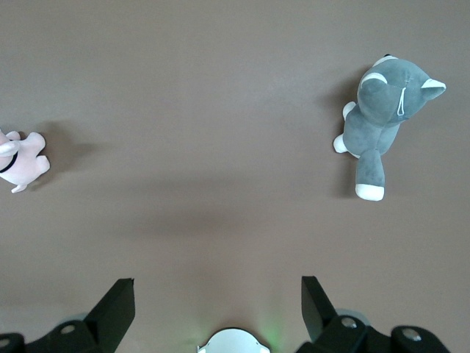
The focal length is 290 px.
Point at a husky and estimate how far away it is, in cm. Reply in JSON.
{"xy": [382, 111], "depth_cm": 49.5}
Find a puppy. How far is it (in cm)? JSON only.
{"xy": [18, 159], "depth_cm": 60.2}
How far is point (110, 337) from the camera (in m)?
0.12
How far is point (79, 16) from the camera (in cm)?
61.1
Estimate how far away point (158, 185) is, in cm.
67.4
